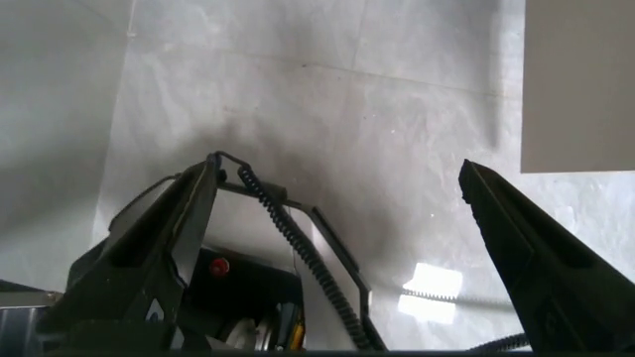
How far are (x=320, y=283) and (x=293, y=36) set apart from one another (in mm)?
535

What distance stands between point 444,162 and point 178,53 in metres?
0.658

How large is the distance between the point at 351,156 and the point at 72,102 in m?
0.617

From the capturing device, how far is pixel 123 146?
80.6 centimetres

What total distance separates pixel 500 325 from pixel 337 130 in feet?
1.801

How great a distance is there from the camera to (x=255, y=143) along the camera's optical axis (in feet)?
2.469

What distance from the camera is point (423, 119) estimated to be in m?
0.692

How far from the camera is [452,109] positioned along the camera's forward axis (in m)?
0.680

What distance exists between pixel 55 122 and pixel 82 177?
14.9cm

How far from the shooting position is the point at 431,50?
2.218ft

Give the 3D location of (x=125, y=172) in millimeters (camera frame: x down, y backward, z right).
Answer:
(-14, -813, -481)

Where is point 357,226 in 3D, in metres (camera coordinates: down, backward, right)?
(0.110, -0.730, 0.093)

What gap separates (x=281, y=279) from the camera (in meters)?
0.511

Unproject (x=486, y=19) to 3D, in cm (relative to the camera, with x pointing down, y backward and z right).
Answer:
(-32.4, -65.6, 34.8)

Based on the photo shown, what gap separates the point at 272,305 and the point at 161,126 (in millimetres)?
527

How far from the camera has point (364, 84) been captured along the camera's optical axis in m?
0.708

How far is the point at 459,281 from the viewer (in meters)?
0.692

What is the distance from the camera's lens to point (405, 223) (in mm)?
711
